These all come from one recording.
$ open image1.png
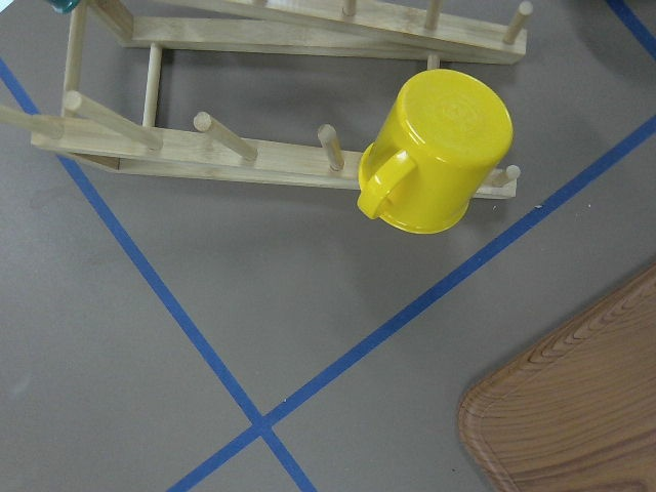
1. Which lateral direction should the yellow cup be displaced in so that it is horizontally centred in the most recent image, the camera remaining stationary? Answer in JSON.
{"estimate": "left"}
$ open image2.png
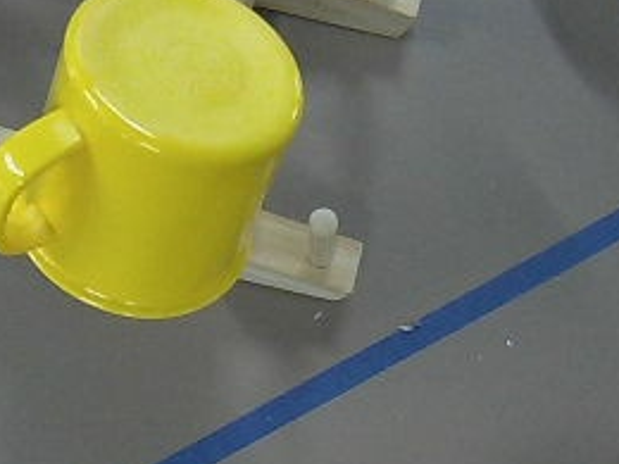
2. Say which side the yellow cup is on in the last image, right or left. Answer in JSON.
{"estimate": "left"}
